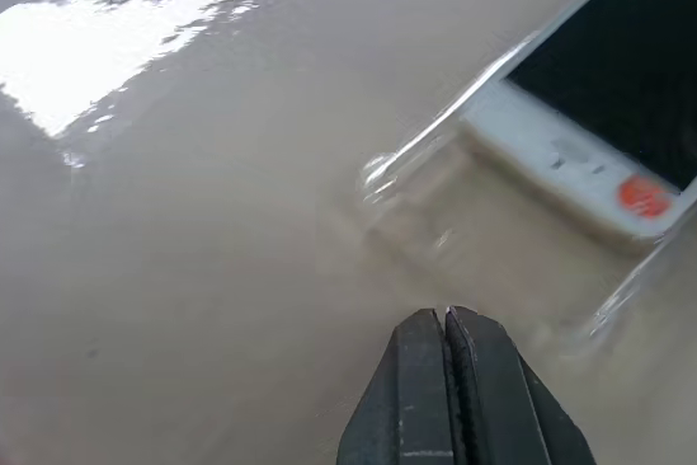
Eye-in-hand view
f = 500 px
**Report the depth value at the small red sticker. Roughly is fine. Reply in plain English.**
By my estimate, the small red sticker is 4 inches from the camera.

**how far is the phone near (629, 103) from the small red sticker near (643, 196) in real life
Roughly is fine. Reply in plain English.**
The small red sticker near (643, 196) and the phone near (629, 103) sit about 1 inch from each other.

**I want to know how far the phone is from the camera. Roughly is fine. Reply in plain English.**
Relative to the camera, the phone sits at a depth of 5 inches.

